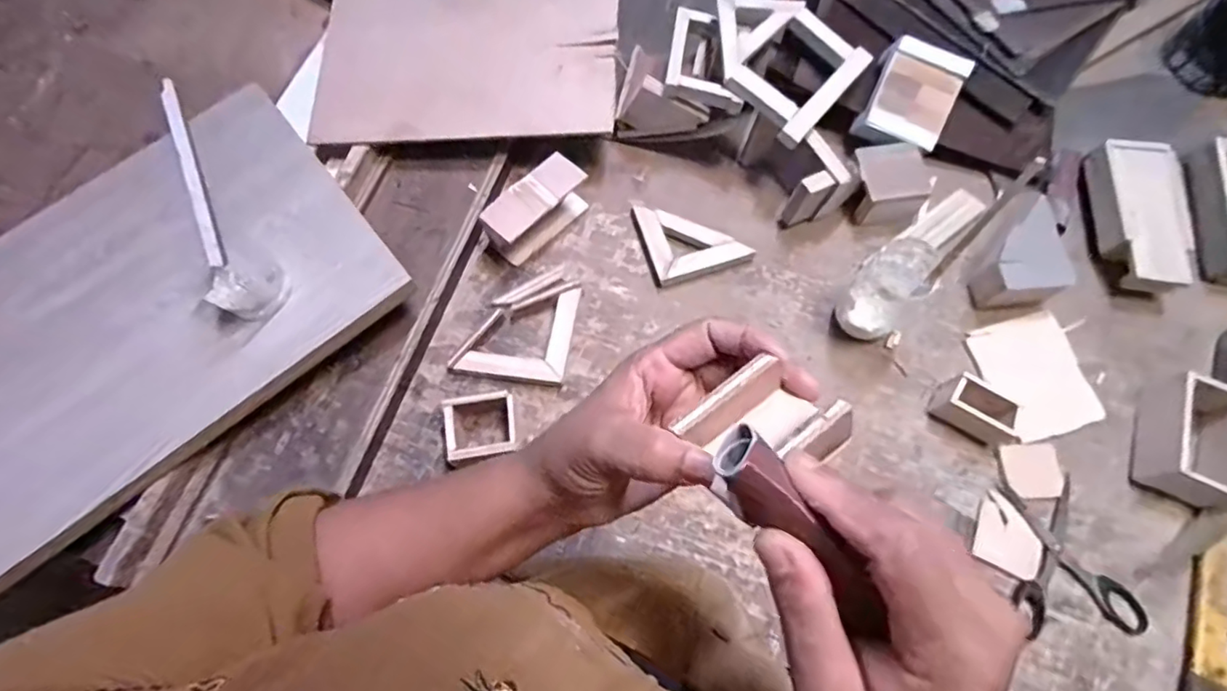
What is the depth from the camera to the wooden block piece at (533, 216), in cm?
61.3
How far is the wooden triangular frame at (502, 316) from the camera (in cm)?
58.7
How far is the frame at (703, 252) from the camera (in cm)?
62.3
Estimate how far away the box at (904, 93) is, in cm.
62.1
